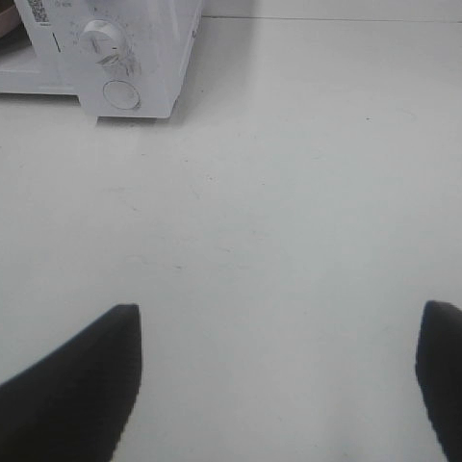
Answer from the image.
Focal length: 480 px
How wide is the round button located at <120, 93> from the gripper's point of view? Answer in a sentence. It's about 36 mm across.
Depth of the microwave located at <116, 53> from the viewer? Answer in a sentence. That's 445 mm.
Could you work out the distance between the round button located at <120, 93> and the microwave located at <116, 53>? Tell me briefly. 60 mm or so.
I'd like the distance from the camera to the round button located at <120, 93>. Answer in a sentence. That's 498 mm.
